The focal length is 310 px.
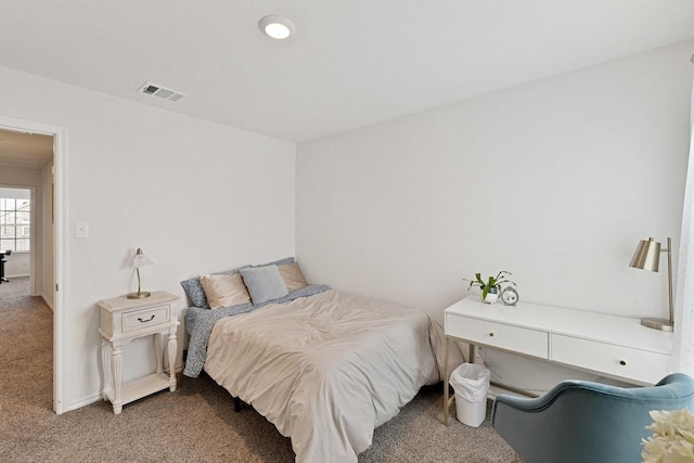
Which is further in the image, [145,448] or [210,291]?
[210,291]

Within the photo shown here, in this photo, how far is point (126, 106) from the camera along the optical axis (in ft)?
8.45

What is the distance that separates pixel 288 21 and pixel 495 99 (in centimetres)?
170

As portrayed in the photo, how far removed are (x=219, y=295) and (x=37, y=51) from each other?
80.8 inches

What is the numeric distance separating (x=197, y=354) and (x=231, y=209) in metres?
1.47

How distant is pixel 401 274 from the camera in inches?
119

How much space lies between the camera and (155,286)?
2.77 metres

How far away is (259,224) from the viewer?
3.60 metres

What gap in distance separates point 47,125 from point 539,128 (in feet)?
11.6

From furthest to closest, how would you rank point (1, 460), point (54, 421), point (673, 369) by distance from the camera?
point (54, 421) → point (1, 460) → point (673, 369)

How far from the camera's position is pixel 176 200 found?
2.90 m

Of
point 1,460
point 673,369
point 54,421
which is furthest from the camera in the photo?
point 54,421

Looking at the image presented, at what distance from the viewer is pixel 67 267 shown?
2.31 metres

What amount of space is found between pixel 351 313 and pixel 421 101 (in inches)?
74.8

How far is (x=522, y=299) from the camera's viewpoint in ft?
7.72

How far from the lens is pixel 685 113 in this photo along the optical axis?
1.79m

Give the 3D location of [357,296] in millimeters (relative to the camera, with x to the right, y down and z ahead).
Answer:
(105, 663, 3170)

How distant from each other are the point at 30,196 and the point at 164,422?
19.5ft

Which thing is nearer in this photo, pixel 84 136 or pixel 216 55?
pixel 216 55

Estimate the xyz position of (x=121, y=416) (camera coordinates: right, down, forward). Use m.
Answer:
(-1.62, 1.34, 2.24)

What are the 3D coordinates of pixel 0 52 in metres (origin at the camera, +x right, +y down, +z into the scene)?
(-2.10, -1.09, 1.89)

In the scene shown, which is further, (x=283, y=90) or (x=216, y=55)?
(x=283, y=90)

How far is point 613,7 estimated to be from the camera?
1510 mm
